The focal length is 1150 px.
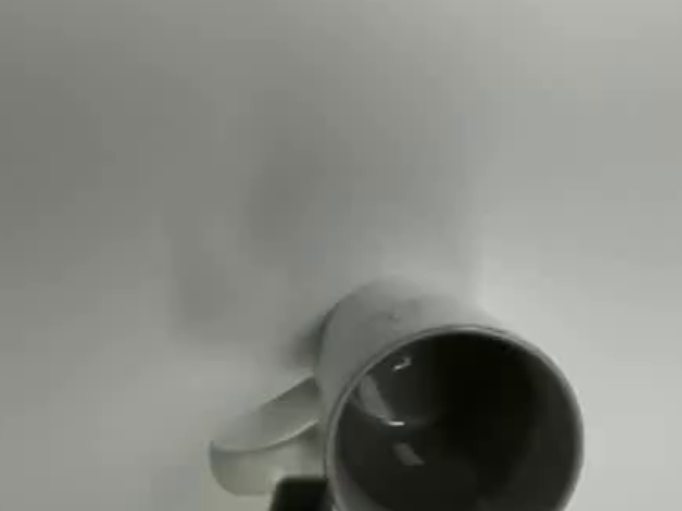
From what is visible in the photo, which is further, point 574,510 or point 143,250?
point 574,510

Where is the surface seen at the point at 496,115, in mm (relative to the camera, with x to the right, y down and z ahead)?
(64, -57, 474)

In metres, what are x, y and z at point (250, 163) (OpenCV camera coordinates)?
(-0.035, -0.036, 0.468)

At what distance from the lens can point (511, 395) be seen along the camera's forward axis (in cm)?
44.2

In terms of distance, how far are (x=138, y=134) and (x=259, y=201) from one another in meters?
0.053

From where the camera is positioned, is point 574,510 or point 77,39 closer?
point 77,39

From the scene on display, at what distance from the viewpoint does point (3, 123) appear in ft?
1.499

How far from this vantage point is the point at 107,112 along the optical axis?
46.0 centimetres

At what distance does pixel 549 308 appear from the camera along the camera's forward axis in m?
0.490

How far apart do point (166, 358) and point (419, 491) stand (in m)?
0.121

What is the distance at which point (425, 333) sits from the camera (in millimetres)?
369

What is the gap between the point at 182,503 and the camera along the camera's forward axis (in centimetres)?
48.9

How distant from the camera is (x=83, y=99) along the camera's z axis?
459mm

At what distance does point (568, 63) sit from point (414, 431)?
6.48 inches

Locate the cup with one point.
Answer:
[452, 447]

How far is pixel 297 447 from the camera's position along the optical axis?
0.397 metres

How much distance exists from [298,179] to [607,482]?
0.194 meters
